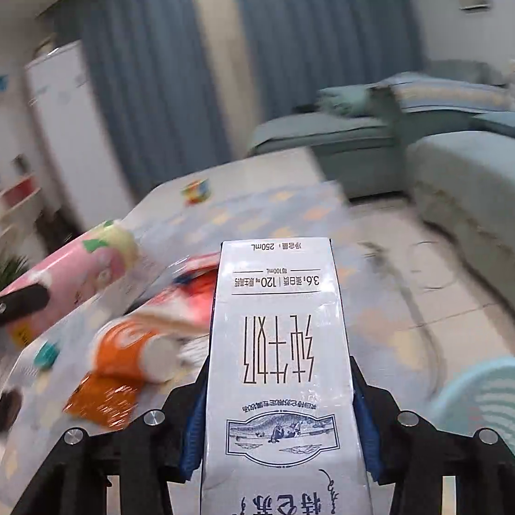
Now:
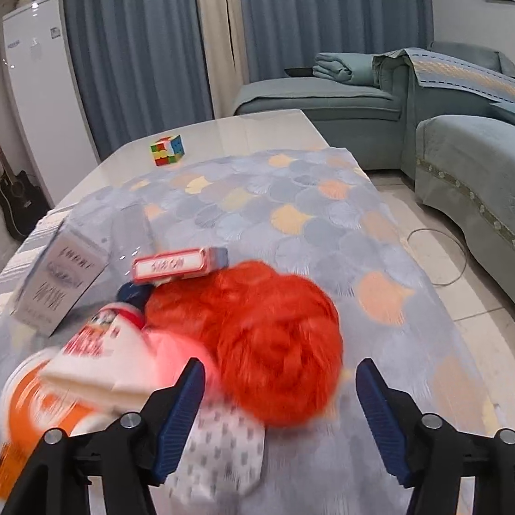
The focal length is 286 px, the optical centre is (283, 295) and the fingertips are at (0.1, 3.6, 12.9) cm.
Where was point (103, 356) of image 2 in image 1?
[170, 305]
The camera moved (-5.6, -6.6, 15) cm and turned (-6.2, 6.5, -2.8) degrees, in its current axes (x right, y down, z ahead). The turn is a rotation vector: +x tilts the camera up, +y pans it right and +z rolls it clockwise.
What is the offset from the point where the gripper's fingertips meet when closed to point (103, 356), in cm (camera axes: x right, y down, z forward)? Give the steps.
Match in image 1: (170, 305)
Lens distortion: too large to triangulate
Depth ≈ 14.6 cm
Right of the camera ≈ -11.0 cm
Down from the camera ≈ 3.7 cm
From the fingertips = (right, down, depth) - fingertips = (-11.0, 3.7, 14.6) - (0.1, 3.6, 12.9) = (-11.1, 0.1, 1.7) cm
Is that point where the fingertips would close? no
